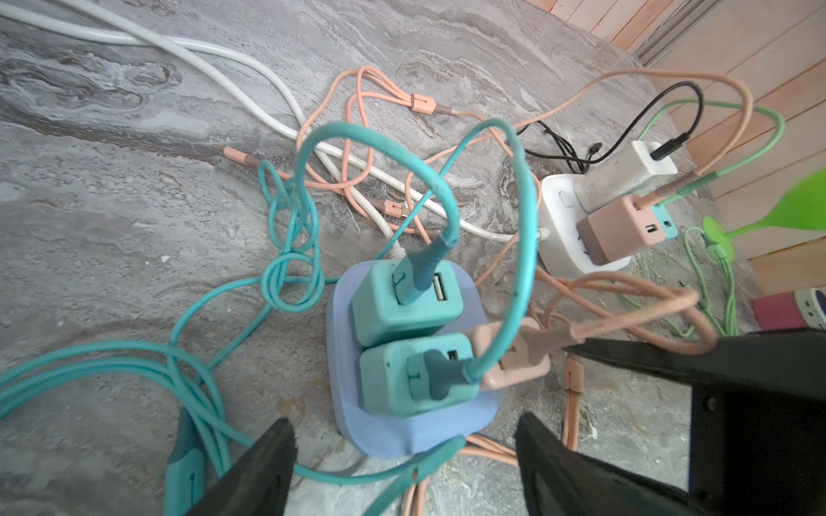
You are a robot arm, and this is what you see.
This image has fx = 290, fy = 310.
Query: Stretching a string straight from the camera to each, which of the blue socket @ (388, 434) or the white socket @ (556, 254) needs less string?
Result: The blue socket.
Query: If this photo were printed on clear film and viewed from the front, would the blue socket @ (388, 434) be on the left or right of the white socket @ (556, 254)?
Result: Left.
Query: Tapping the white socket @ (556, 254) on its left edge sends it which way, away from the centre or toward the centre of the image?
Result: Away from the centre.
Query: To get the white socket @ (556, 254) sharp after focusing on the blue socket @ (388, 434), would the focus have to move farther out?
Result: Yes.
